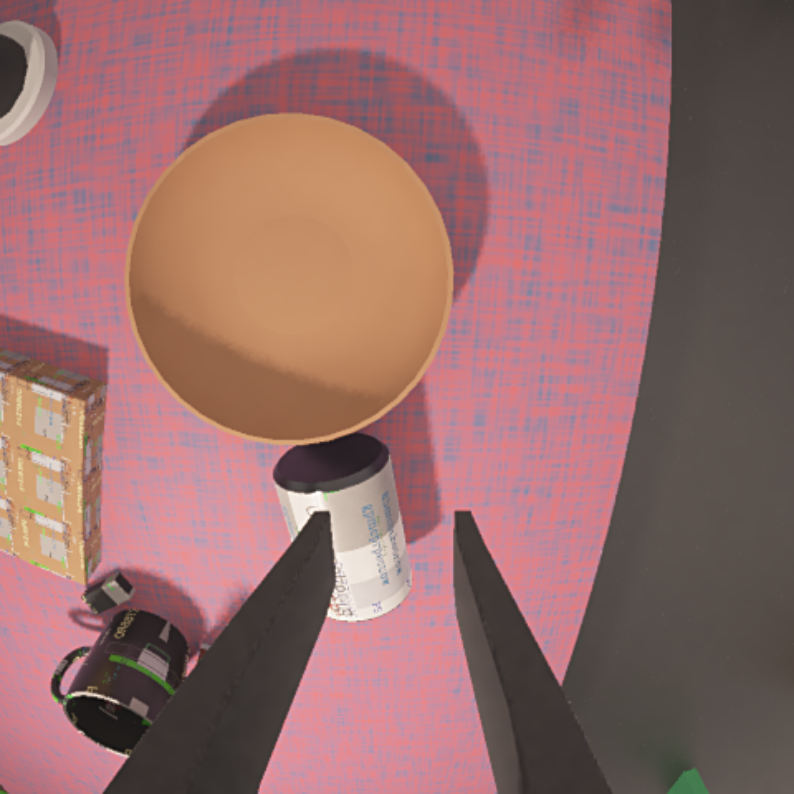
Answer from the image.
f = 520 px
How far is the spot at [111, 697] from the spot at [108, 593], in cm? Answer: 10.0
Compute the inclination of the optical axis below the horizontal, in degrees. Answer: 70
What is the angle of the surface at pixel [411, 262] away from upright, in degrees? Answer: 47
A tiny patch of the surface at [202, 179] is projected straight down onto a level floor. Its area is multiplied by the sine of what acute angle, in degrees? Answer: 38
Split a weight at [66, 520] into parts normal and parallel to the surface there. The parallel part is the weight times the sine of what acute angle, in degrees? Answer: 0
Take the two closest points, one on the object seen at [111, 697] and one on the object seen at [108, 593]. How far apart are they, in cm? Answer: 1.1
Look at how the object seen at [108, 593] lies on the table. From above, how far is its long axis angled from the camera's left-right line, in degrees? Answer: 29
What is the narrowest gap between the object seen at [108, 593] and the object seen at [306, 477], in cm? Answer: 17.1
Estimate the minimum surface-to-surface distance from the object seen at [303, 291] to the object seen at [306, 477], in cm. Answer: 1.5
